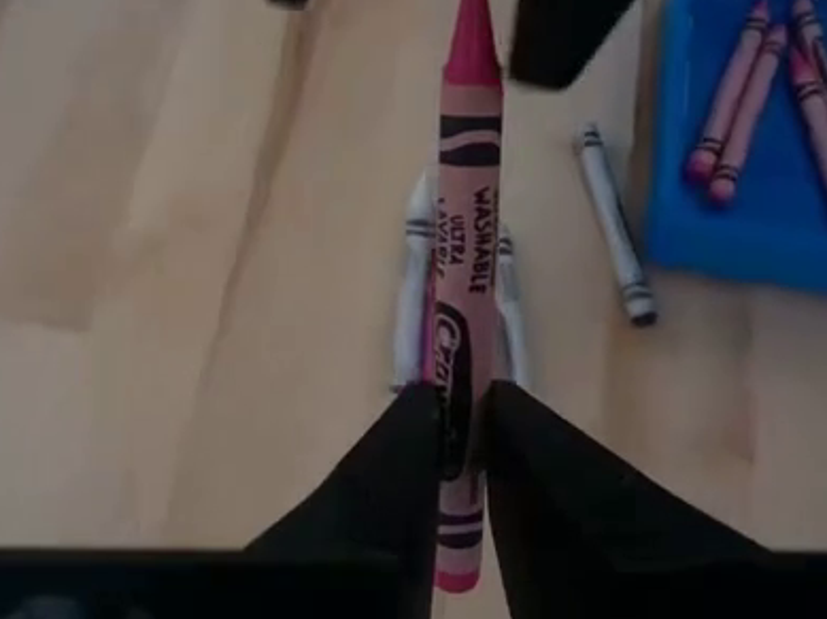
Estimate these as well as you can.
If the image is cropped to the columns between its left edge and the pinkish-red wax crayon near 470,90's center, is the pink crayon near 702,162's center inside the crop?
Answer: no
Making a collage where they overlap and the real depth order is kept, which of the pinkish-red wax crayon near 470,90 or the pink crayon near 702,162 goes in front?
Answer: the pinkish-red wax crayon
A horizontal scan of the image sees the pink crayon near 702,162 before the pinkish-red wax crayon near 470,90. At which edge, right or left, does the scan finish?
Answer: left
